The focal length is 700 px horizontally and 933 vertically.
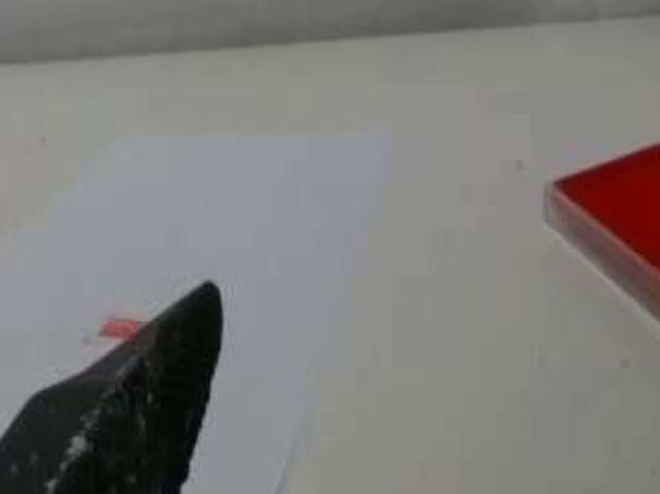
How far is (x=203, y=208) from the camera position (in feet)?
1.390

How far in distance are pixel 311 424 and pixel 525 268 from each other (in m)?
0.121

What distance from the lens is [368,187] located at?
1.370ft

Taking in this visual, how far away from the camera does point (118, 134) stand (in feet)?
1.712

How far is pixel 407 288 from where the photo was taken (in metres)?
0.336

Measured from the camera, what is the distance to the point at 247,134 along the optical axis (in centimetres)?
49.6

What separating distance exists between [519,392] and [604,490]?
49 millimetres

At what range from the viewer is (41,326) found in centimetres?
35.5

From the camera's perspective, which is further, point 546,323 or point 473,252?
point 473,252

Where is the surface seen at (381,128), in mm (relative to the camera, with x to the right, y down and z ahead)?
(35, -60, 475)

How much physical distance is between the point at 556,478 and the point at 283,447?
0.101 m

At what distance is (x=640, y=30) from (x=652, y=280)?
33.3cm

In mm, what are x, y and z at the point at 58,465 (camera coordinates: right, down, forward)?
(-30, 18, 88)

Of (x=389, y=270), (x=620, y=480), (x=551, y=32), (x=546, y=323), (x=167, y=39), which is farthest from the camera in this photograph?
(x=167, y=39)

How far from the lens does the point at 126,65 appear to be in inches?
25.29

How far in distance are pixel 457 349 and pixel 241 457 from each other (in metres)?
0.093

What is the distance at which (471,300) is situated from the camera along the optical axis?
32.3 centimetres

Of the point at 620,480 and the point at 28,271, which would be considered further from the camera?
the point at 28,271

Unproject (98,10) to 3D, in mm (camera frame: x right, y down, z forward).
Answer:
(-207, -163, 673)

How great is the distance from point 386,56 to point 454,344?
0.319 m

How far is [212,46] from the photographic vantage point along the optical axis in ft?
2.204

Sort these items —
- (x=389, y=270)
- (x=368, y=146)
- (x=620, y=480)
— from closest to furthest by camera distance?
(x=620, y=480), (x=389, y=270), (x=368, y=146)

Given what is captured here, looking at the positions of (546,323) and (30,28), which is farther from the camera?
(30,28)
